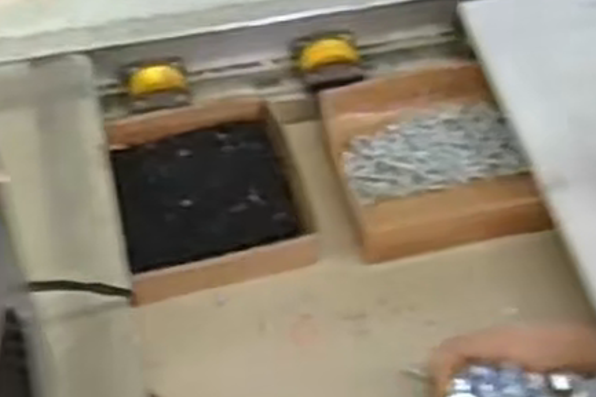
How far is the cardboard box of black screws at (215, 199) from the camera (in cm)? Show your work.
Endpoints: (121, 217), (304, 182)
Real size ≈ 15.5 cm
Size in pixels = √((304 - 121)² + (217 - 182)²) = 186 px
Focal length ≈ 1010 px
Distance = focal length · real size / size in pixels = 1010 · 15.5 / 186 = 84.2 cm
